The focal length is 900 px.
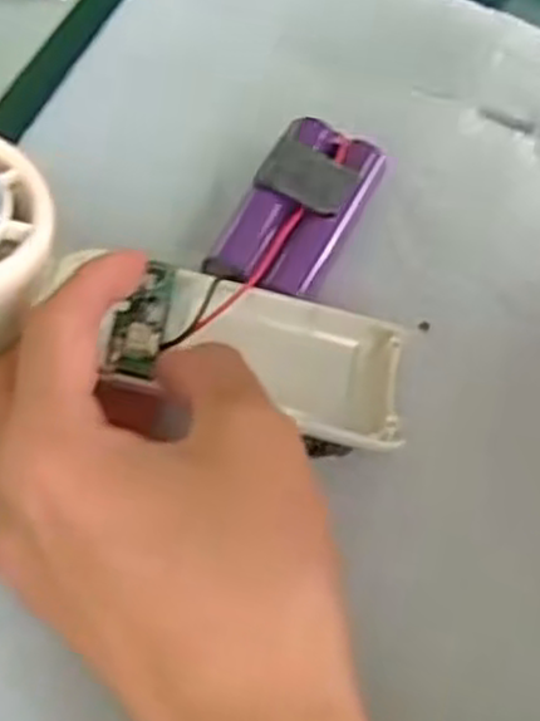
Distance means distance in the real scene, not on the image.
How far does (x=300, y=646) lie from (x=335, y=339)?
0.122 meters

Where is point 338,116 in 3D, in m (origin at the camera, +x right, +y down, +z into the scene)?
(0.023, -0.086, 0.333)

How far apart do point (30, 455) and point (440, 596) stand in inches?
4.93

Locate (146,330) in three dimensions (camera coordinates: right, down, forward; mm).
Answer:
(-35, -8, 248)

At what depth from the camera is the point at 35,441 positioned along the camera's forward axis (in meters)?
0.189

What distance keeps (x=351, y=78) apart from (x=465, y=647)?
0.674ft

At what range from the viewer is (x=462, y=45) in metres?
0.358

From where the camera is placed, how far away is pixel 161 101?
0.330 m

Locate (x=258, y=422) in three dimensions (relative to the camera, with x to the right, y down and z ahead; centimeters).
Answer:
(-0.3, 1.4, 20.2)

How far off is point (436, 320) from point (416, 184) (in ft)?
0.175

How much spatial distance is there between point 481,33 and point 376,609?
0.227 m

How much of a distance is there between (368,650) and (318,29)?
0.230 meters

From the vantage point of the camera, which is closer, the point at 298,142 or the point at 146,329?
the point at 146,329

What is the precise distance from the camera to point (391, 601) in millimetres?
249

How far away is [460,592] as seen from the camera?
255 millimetres

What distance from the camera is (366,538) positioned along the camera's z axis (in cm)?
25.8

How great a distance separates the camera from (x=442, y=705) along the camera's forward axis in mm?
237

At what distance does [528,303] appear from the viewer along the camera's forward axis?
1.015ft

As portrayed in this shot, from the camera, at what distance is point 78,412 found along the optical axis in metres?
0.196
